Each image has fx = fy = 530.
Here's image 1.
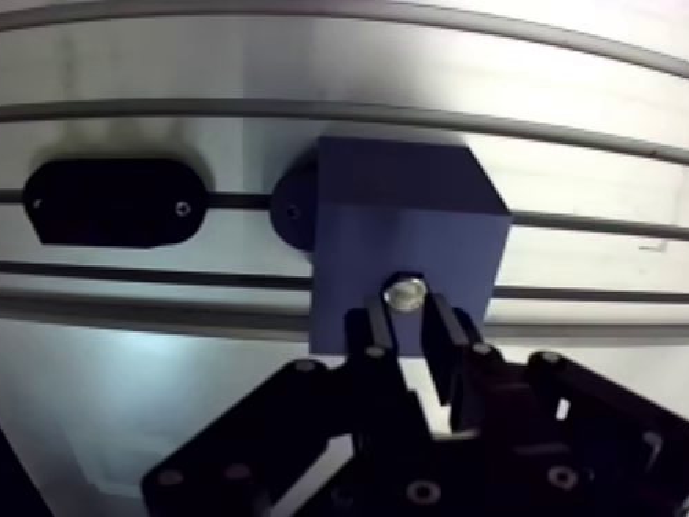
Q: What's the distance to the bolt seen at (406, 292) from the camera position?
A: 8.2 inches
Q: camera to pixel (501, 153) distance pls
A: 10.0 inches
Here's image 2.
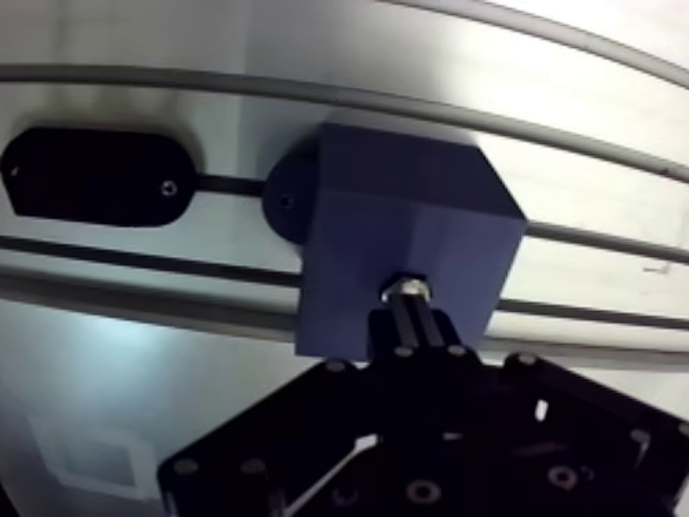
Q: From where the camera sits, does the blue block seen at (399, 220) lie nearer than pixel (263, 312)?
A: Yes
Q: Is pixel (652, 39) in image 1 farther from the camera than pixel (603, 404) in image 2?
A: Yes
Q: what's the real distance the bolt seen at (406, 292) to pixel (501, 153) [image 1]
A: 3.8 inches
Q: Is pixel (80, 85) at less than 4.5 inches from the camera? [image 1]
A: No
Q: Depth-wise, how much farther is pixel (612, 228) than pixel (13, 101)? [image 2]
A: 2.0 inches
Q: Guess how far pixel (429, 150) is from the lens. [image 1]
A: 9.6 inches
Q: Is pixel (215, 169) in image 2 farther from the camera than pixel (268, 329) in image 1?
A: No
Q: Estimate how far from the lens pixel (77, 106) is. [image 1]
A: 9.3 inches
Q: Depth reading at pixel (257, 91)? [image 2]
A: 8.9 inches
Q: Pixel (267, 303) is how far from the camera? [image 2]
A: 11.2 inches
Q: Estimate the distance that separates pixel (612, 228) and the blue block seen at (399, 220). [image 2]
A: 6.0 inches
